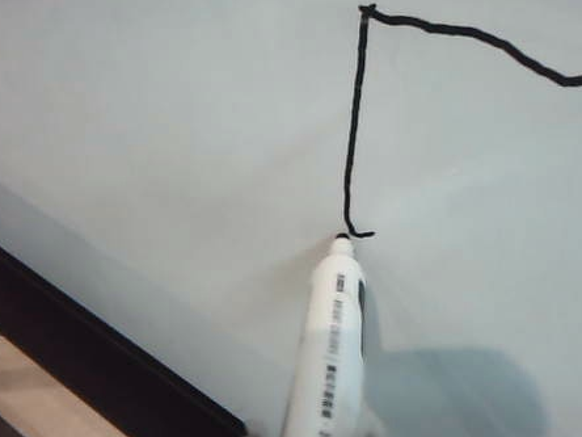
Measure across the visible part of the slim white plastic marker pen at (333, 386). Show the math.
True span ≈ 1.3 cm
Endpoints: (294, 382), (362, 390)
Span in the image = √((362 − 294)² + (390 − 382)²) = 68 px
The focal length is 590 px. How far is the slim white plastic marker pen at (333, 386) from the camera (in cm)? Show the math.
Depth = focal length × true span / span in the image = 590 × 1.3 / 68 = 11.3 cm
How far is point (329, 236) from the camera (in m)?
0.190
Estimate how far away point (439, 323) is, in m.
0.179
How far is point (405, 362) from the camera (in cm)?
19.7
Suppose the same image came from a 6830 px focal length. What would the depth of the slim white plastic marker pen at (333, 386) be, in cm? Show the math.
Depth = focal length × true span / span in the image = 6830 × 1.3 / 68 = 130.6 cm
